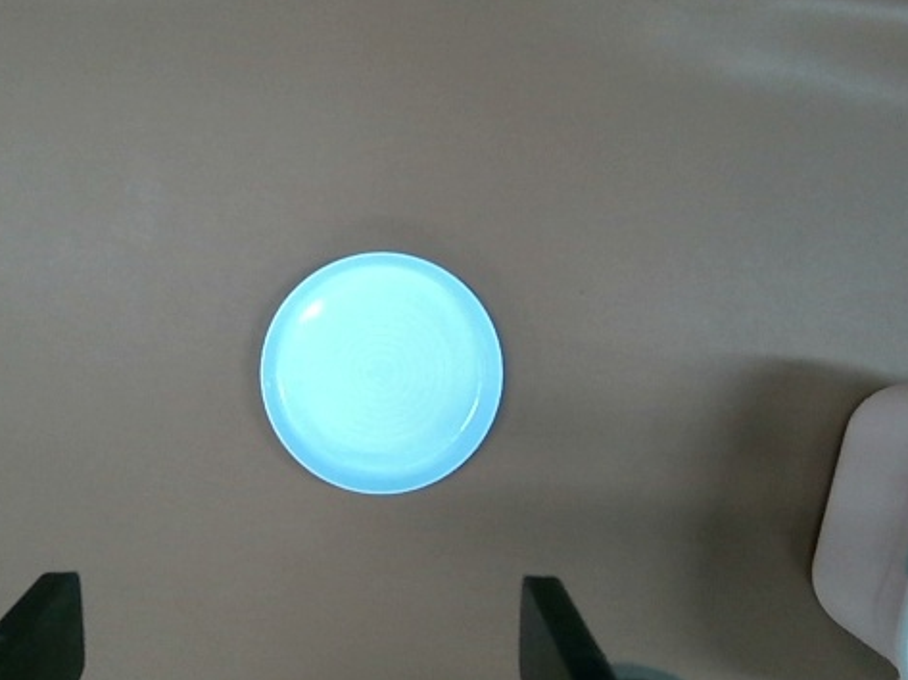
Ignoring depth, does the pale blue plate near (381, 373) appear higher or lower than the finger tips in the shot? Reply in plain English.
In the shot, the pale blue plate near (381, 373) appears higher than the finger tips.

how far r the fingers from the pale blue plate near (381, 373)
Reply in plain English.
It's 42.3 centimeters.

